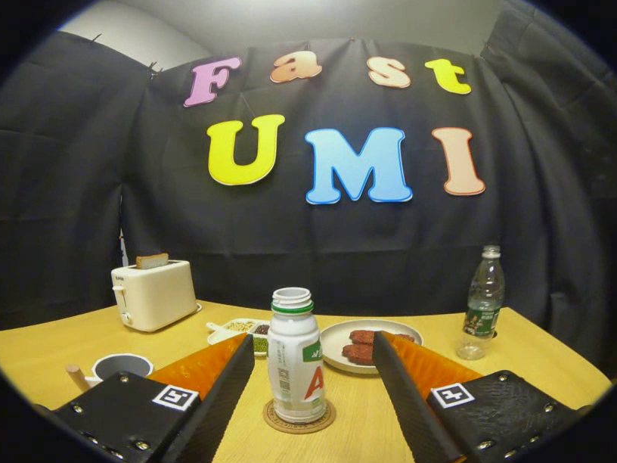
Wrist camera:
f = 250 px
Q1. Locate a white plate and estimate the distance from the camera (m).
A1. [340, 336], 0.453 m

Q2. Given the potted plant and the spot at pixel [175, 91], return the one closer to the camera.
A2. I can't see the potted plant here.

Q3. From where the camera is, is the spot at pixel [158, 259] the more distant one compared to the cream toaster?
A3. Yes.

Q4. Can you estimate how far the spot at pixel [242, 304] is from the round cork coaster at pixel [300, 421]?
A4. Estimated: 0.613 m.

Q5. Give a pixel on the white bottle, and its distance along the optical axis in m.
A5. [295, 362], 0.184 m

